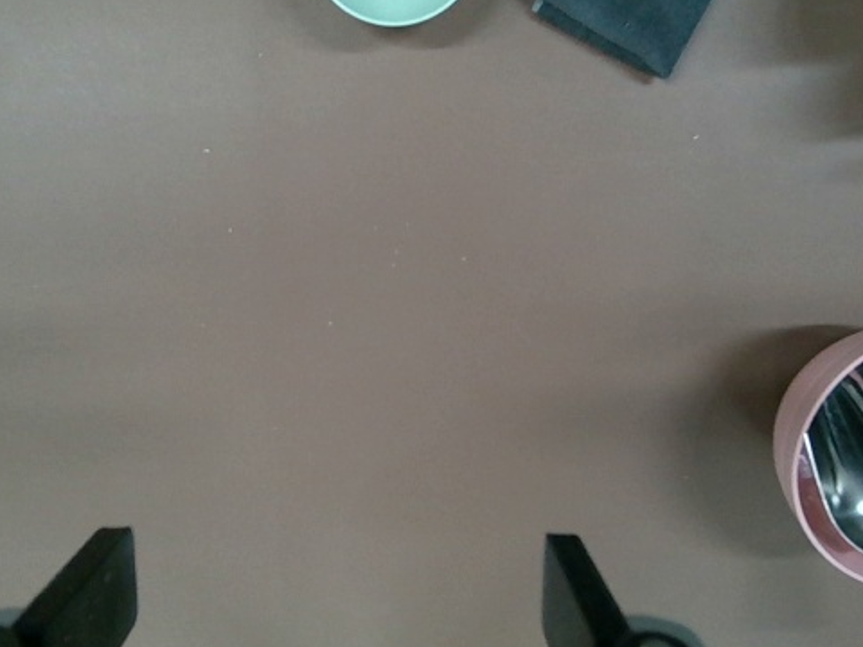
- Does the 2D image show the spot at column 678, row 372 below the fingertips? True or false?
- false
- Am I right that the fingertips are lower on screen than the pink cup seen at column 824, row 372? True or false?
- true
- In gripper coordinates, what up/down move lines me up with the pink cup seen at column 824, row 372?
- 2.8 cm down
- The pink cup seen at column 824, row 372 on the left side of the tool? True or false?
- false
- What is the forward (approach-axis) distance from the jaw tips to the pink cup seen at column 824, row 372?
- 30.2 cm
